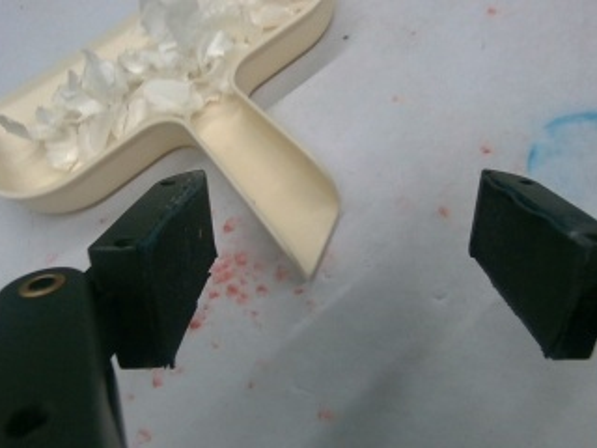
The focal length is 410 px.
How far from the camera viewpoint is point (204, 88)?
177 mm

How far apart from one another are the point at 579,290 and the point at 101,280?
8.5 cm

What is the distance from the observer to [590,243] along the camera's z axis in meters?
0.066

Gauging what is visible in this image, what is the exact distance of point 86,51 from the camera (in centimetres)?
17.6

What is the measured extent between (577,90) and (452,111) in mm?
45

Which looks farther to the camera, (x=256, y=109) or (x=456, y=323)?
(x=256, y=109)

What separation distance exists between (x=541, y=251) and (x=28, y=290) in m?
0.093

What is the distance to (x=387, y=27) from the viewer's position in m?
0.177

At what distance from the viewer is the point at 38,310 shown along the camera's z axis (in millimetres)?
65

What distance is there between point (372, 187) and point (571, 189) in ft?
0.215

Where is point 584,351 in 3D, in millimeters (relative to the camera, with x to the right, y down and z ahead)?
(54, 24, 73)

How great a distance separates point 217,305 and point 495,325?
89 millimetres

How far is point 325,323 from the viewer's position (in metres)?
0.128

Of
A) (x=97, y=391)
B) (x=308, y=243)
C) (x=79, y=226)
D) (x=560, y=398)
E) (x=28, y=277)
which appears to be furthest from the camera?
(x=79, y=226)

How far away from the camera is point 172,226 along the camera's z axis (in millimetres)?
82

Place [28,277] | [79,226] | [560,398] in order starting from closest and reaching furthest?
1. [28,277]
2. [560,398]
3. [79,226]

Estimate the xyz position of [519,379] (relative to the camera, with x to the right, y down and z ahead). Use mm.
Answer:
(62, 43, 109)

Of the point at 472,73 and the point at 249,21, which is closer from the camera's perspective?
the point at 472,73

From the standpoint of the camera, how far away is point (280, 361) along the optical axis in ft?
0.415

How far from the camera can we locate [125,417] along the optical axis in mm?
130

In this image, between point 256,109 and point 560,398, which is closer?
point 560,398

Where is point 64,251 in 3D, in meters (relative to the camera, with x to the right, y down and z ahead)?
(-0.093, 0.011, 0.165)

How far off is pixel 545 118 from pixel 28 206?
0.198 m
